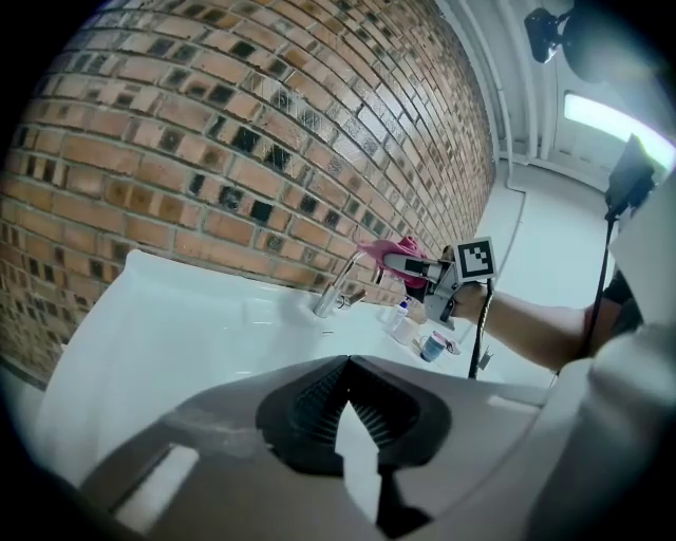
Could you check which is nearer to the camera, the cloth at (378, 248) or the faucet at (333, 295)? That would be the cloth.
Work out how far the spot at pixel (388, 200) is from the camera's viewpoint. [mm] The camera is 508 mm from the spot at pixel (388, 200).
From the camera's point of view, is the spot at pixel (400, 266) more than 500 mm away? No
